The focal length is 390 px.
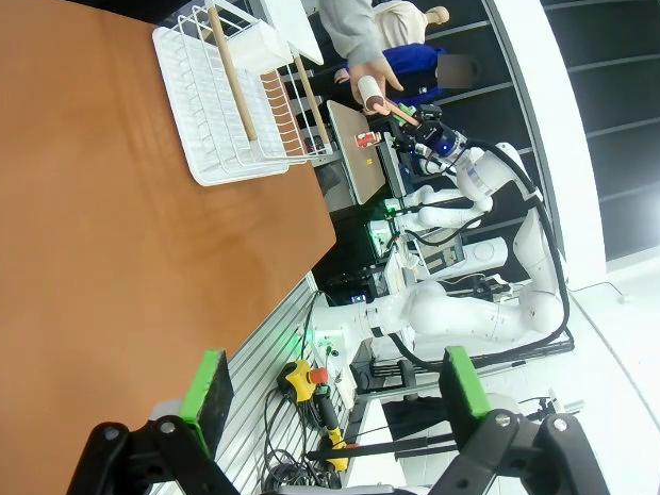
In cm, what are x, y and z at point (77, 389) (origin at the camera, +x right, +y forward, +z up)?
(-25.5, 31.2, -14.2)

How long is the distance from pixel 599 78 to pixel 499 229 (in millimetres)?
1752

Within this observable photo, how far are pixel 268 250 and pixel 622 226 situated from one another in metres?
3.605

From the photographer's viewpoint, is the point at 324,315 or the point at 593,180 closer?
the point at 324,315

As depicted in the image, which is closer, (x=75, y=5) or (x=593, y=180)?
(x=75, y=5)

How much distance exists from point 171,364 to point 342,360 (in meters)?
0.718

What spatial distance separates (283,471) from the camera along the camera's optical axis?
693 millimetres

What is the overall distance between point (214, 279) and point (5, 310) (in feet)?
1.161

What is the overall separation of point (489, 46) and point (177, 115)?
318.1 centimetres

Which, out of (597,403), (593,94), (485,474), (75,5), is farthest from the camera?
(593,94)

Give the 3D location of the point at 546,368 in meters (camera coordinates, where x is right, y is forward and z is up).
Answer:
(1.546, 2.363, -0.864)

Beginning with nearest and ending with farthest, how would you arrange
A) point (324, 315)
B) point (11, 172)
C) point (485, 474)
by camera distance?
point (485, 474) < point (11, 172) < point (324, 315)

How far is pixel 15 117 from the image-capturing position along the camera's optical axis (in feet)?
0.981

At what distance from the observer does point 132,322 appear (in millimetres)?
414

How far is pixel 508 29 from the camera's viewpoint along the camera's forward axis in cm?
266.5

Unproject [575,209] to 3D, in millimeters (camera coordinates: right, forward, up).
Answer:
(2197, 2966, 347)

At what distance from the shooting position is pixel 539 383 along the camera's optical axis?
7.434 ft

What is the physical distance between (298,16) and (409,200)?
1269mm

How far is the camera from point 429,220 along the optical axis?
2.095 metres

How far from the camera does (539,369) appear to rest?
2389mm

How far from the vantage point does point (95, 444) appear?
0.084 m

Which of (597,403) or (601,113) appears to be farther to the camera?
(601,113)

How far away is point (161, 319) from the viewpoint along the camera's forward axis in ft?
1.514
